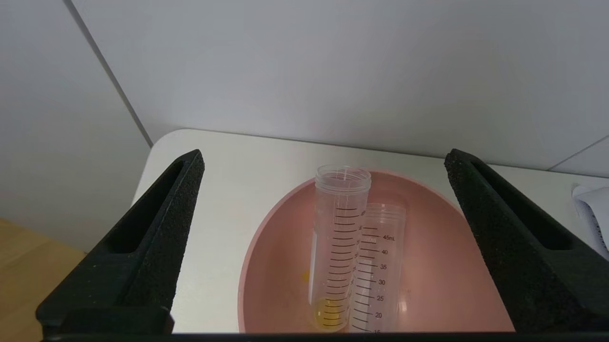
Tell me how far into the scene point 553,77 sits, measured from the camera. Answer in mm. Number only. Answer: 204
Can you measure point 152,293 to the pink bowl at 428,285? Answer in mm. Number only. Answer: 192
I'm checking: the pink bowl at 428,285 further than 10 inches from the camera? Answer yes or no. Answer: no
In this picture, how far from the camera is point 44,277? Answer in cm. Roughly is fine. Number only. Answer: 89
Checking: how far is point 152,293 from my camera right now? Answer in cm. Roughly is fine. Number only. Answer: 8
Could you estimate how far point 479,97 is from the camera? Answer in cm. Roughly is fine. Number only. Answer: 22
